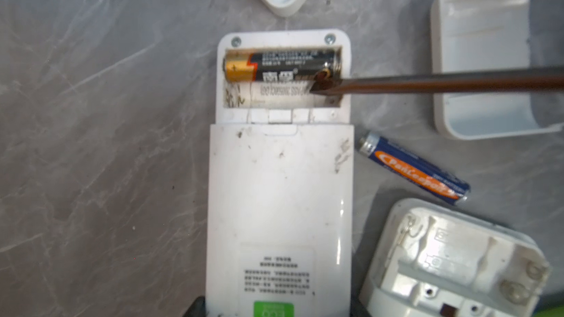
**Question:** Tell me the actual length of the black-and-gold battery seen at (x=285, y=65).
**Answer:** About 44mm.

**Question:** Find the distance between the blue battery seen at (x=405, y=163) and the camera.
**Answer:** I'd estimate 90mm.

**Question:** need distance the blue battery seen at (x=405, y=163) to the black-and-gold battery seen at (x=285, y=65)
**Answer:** Close to 59mm.

